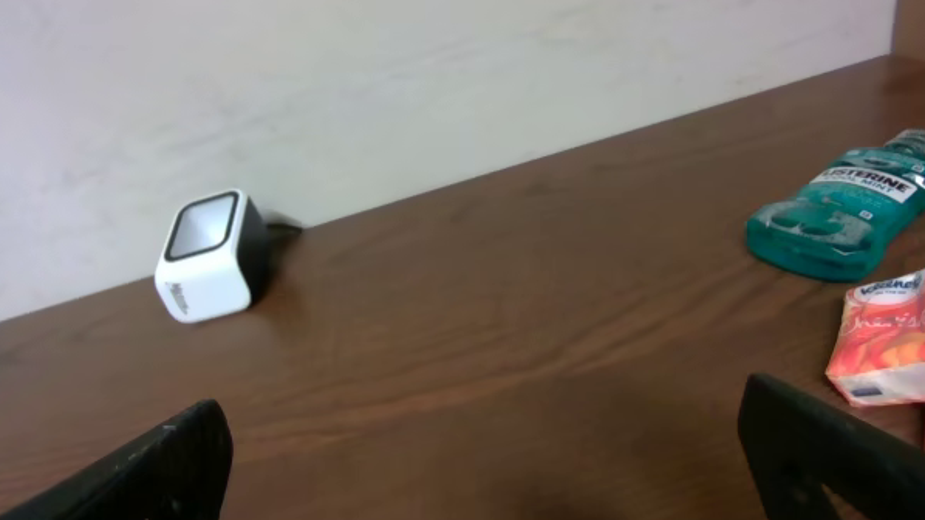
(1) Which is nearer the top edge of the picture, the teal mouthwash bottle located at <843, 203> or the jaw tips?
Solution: The teal mouthwash bottle located at <843, 203> is closer to the top edge than the jaw tips.
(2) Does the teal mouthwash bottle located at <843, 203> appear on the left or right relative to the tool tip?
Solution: Right for the teal mouthwash bottle located at <843, 203>.
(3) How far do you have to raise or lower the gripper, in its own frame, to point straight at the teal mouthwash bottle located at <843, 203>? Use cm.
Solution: You'd move 3.7 cm down.
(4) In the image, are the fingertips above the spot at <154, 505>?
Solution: Yes.
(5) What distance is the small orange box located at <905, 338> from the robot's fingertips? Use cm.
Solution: I estimate 24.5 cm.
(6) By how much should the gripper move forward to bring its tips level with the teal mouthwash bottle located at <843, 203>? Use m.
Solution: Something like 0.240 m.
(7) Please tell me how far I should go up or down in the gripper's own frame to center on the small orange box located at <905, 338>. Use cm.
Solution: Go 6.3 cm down.
